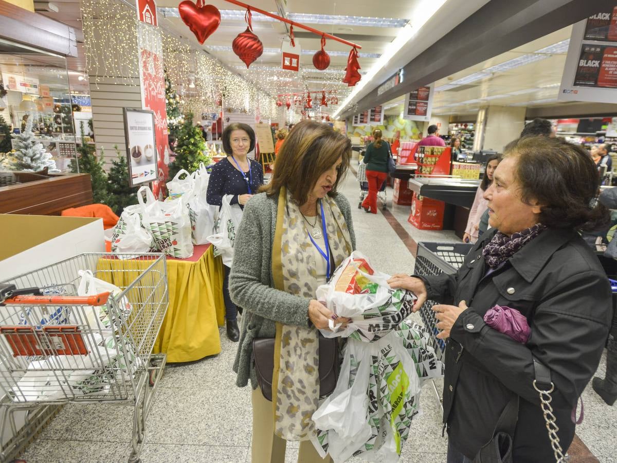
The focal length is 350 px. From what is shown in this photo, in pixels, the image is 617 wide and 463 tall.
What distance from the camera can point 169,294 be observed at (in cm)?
275

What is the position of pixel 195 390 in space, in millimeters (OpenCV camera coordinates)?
(-802, 1135, 2543)

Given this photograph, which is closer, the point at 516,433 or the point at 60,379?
the point at 516,433

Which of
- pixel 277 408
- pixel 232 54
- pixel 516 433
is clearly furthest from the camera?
pixel 232 54

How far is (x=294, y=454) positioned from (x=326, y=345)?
1.18 meters

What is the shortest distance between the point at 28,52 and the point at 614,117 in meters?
19.2

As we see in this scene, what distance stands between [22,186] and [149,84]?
115 inches

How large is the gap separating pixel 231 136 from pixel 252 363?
236 cm

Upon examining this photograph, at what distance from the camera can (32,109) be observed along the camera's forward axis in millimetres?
4157

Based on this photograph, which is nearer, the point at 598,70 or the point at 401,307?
the point at 401,307

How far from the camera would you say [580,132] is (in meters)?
15.4

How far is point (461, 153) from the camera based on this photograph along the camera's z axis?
17.0m

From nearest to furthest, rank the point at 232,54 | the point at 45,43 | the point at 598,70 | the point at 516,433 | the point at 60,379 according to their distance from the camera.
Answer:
the point at 516,433 < the point at 60,379 < the point at 598,70 < the point at 45,43 < the point at 232,54

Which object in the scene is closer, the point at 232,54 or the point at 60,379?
the point at 60,379

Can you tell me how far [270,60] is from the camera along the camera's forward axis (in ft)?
32.9

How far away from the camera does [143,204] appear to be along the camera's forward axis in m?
2.74

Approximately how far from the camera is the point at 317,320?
1.21m

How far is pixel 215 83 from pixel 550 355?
12033 mm

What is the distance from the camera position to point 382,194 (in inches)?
427

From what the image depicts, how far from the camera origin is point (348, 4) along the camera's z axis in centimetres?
522

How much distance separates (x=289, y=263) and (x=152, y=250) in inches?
74.1

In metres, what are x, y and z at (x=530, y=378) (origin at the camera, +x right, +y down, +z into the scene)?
(0.63, 0.41, 0.97)

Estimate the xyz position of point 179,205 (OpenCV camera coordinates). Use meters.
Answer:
(-1.01, -0.20, 2.80)
